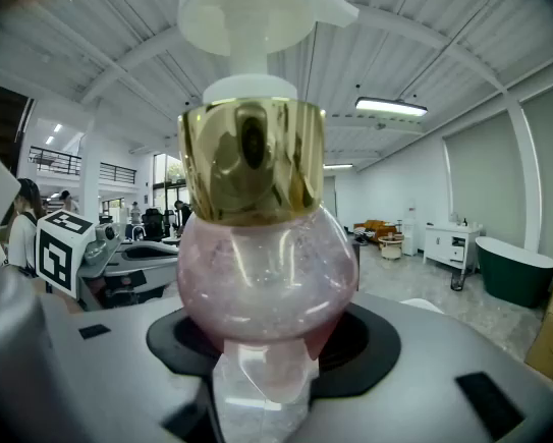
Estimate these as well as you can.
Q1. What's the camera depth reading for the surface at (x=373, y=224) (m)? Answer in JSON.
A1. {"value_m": 4.61}

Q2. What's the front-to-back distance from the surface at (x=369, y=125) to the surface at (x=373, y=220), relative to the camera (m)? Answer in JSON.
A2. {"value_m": 2.55}

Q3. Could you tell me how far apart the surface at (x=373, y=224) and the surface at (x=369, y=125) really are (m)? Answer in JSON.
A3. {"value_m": 3.39}

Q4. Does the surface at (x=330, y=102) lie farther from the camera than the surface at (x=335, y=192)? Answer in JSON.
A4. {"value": false}

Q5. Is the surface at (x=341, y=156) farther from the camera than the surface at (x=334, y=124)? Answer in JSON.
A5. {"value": true}

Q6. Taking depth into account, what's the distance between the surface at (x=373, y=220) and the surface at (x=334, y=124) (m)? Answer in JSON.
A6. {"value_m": 3.78}

